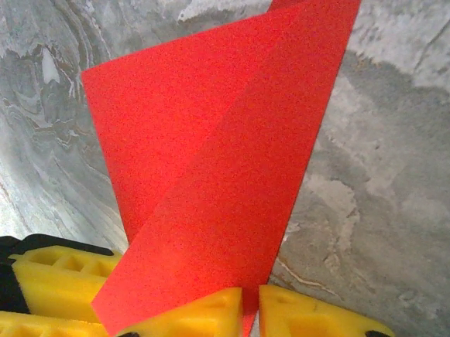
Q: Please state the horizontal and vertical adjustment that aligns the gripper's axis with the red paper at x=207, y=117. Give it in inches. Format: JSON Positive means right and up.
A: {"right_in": -0.5, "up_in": 2.0}
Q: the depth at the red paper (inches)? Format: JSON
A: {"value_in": 3.5}
